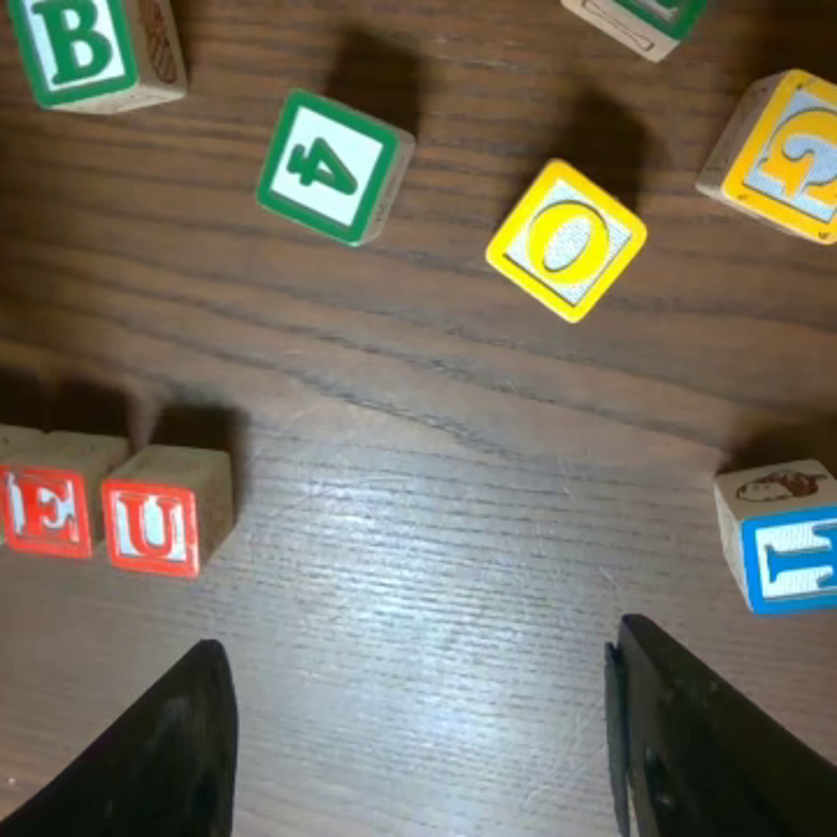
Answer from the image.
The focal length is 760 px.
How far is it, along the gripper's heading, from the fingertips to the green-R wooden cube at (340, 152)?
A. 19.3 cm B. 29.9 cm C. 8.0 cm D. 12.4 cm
D
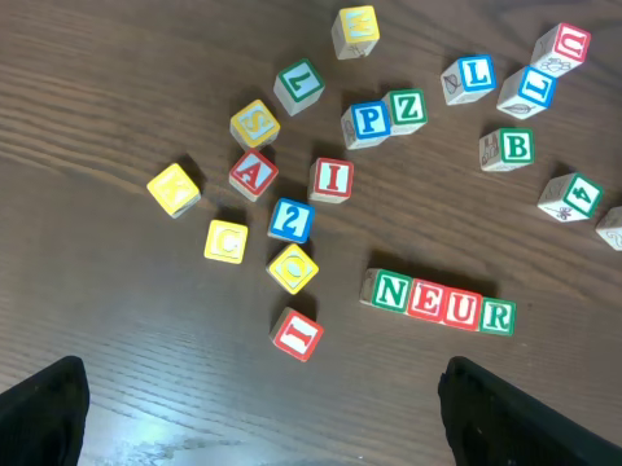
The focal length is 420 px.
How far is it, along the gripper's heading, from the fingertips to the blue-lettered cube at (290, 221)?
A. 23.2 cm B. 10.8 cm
A
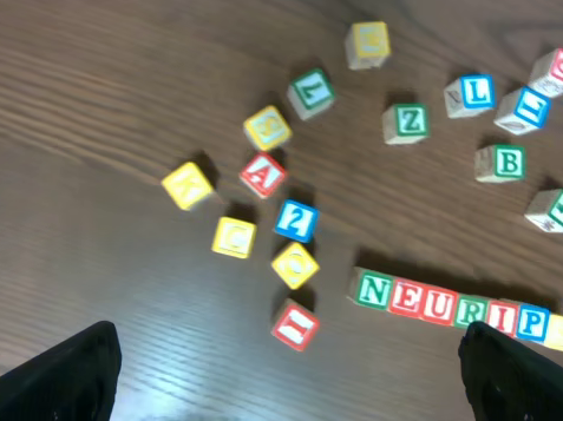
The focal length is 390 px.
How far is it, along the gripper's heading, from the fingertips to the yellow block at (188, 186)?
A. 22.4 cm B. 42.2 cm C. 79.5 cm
A
